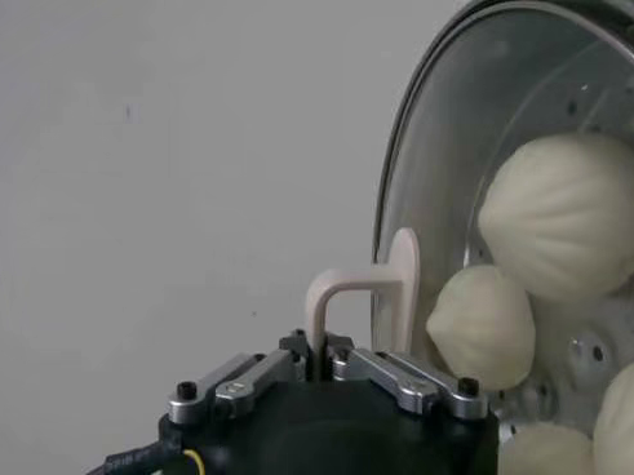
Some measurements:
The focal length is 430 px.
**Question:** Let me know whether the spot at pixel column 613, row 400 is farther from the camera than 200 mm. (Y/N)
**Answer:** N

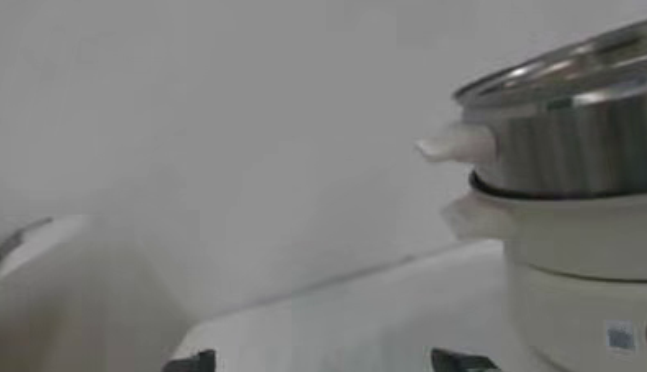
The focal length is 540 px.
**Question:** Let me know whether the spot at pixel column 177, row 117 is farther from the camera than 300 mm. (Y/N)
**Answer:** Y

